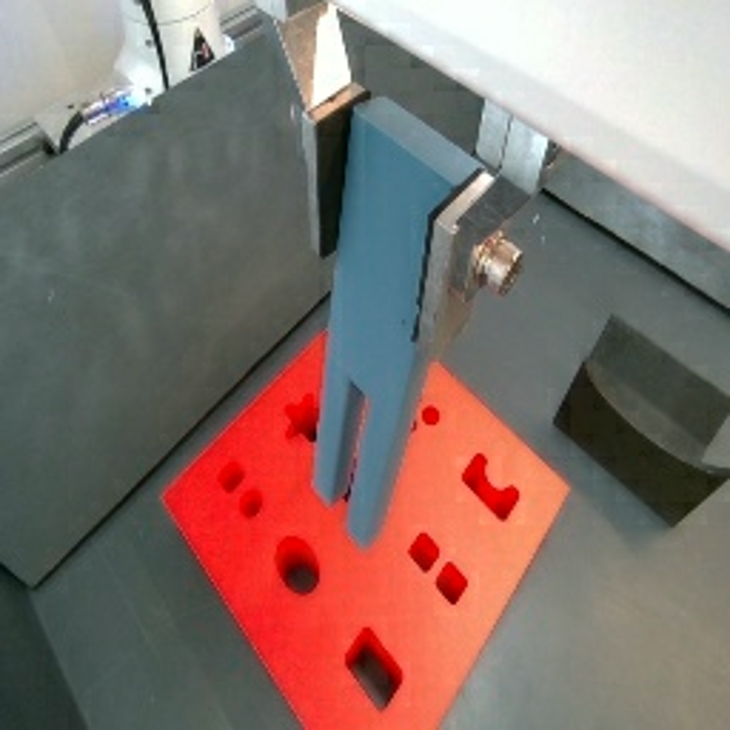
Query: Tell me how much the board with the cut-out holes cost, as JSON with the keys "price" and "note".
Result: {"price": null, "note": "The photo doesn't show what the board cost."}
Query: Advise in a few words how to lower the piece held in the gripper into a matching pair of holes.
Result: Align both prongs, then lower gently.
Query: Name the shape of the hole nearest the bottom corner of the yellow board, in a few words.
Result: The board is red; that hole is rectangular.
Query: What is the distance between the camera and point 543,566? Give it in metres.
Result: 0.366
